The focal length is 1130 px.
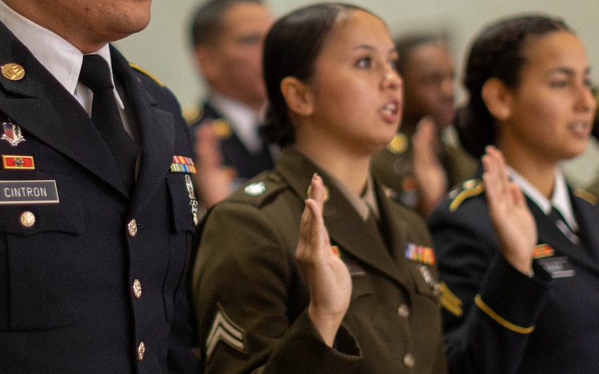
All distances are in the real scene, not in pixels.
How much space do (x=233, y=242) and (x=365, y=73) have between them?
18.2 inches

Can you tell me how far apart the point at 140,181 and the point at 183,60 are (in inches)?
284

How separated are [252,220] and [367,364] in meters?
0.32

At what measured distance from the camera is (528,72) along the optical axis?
261 cm

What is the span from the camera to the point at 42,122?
4.75 ft

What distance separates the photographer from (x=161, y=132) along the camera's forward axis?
5.39 feet

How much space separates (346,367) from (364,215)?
51 cm

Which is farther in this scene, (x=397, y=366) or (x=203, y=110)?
(x=203, y=110)

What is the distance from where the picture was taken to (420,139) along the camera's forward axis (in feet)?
12.5

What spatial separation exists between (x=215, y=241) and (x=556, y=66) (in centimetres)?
100

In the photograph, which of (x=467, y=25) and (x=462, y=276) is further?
(x=467, y=25)

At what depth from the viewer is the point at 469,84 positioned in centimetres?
275

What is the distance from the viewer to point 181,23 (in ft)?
28.1

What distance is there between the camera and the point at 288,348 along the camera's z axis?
1738 millimetres

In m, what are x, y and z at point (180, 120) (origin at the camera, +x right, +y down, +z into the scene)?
(-0.19, -0.11, 1.79)

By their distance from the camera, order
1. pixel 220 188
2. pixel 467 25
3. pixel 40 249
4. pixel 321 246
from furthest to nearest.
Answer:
pixel 467 25, pixel 220 188, pixel 321 246, pixel 40 249

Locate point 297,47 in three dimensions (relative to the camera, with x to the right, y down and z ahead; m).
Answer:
(0.00, -0.28, 2.27)

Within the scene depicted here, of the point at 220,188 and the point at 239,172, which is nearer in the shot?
the point at 220,188

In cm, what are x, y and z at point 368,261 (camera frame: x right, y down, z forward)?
(12, 13, 204)

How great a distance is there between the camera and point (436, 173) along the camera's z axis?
384 cm

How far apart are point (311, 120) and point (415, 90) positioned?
226 centimetres

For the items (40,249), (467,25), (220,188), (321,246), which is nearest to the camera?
(40,249)

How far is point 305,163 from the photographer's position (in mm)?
2180
